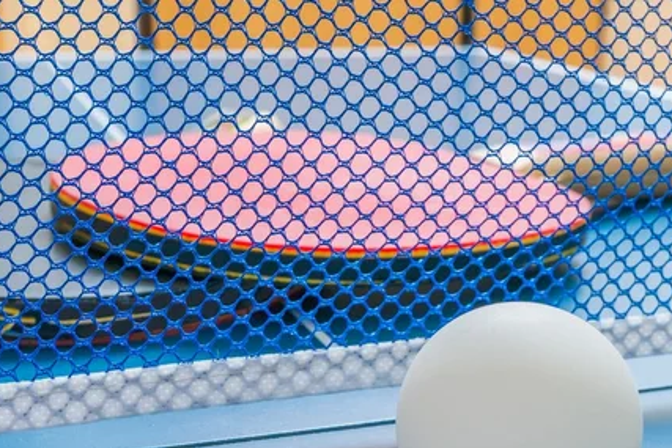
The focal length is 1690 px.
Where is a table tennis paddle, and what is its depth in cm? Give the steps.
Pixel: (309, 205)
Edge pixels: (54, 190), (587, 219)
Size in the image = sqrt((587 - 54)^2 + (219 - 190)^2) = 534 px
Actual size: about 13.4 cm
Depth = focal length * actual size / size in the image = 1690 * 13.4 / 534 = 42.4 cm
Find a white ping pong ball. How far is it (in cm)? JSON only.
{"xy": [520, 423], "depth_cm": 30.1}
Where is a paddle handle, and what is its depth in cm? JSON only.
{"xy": [617, 167], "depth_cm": 50.0}
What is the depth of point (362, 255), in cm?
40.0
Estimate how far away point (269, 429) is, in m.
0.36
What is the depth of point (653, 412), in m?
0.37
